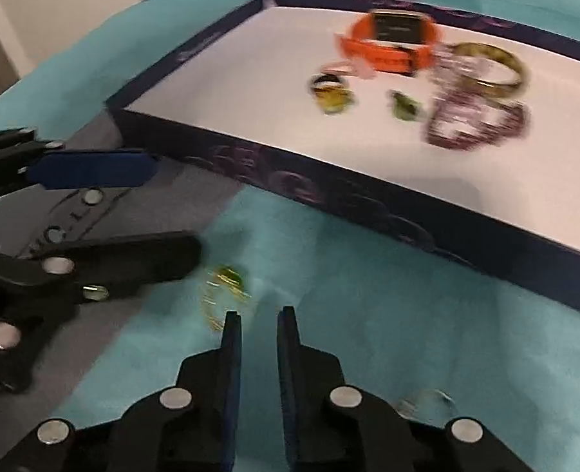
Query: Estimate how far from the lens point 57,155 is. In mm, please. Tell me briefly.
Result: Depth: 149mm.
Query: Is it point 358,107 or point 399,313 that's closer to the camera? Tell me briefly.
Result: Point 399,313 is the nearer one.
Query: how far away is point 342,454 from the camera in this shot
In mm, please. Tell me briefly.
Result: Looks like 69mm.
